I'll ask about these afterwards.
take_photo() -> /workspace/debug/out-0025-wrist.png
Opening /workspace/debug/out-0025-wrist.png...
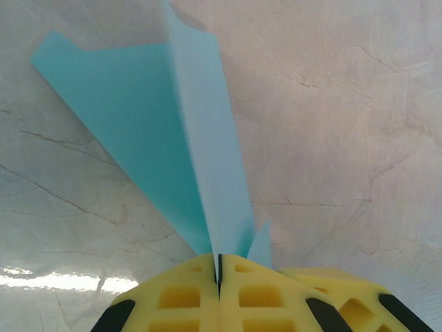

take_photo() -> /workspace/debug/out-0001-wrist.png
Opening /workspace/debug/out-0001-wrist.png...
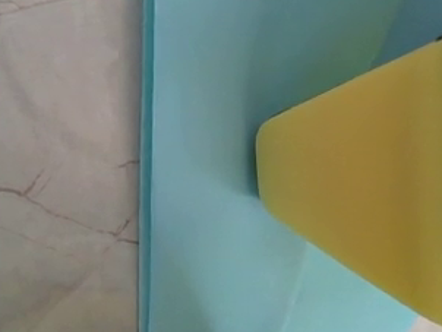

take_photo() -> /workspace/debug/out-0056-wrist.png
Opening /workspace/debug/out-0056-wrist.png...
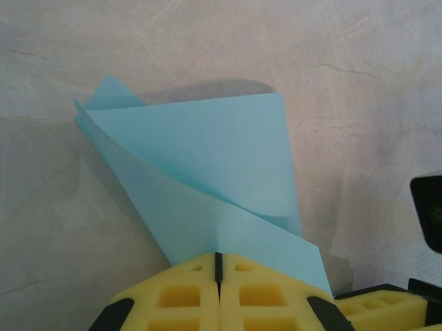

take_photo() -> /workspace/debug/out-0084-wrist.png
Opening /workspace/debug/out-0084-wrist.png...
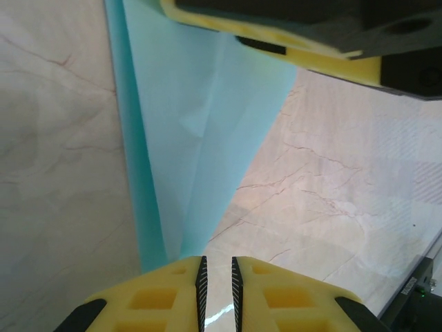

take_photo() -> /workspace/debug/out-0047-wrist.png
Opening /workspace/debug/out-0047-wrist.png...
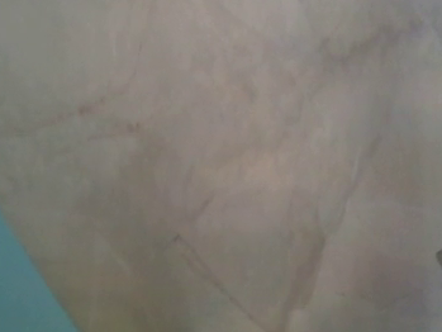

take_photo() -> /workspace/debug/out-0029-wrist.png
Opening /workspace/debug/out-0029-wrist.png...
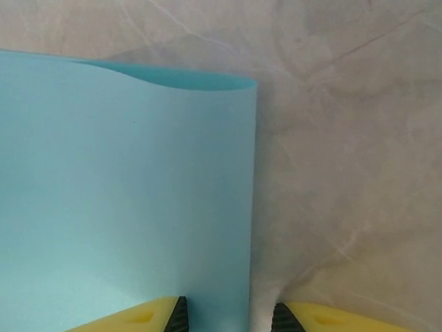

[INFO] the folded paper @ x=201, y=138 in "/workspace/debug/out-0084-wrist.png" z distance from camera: 10.4 cm
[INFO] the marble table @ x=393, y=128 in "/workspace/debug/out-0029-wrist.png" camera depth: 6.7 cm
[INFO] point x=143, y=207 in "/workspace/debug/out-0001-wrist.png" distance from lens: 8.6 cm
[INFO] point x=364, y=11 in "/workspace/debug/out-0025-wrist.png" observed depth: 19.7 cm
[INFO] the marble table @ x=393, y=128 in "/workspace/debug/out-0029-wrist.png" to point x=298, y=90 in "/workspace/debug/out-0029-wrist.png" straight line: 1.8 cm
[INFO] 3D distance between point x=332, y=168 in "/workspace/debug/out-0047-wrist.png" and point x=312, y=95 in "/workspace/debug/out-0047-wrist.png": 2.1 cm
